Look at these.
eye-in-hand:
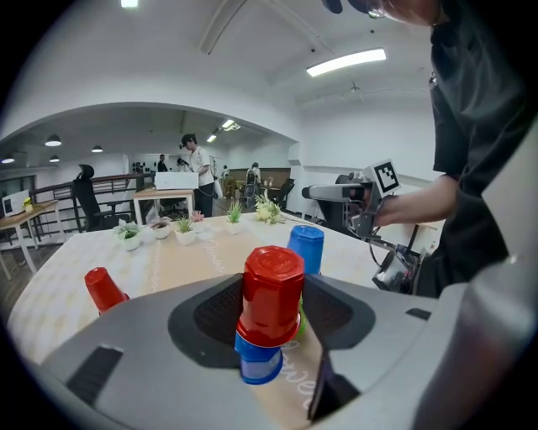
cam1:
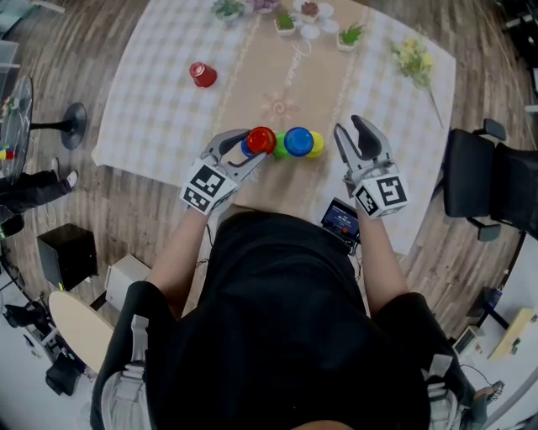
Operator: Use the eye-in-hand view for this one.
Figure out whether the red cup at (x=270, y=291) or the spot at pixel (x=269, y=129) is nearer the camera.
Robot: the red cup at (x=270, y=291)
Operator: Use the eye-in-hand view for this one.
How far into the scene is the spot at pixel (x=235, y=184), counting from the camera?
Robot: 5.34 m
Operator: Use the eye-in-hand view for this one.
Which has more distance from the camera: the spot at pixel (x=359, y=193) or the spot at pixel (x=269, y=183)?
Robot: the spot at pixel (x=269, y=183)
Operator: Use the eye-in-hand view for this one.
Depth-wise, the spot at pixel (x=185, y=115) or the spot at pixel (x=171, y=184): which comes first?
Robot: the spot at pixel (x=171, y=184)
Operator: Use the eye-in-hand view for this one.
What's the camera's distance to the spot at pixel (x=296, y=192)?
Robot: 3.64 m
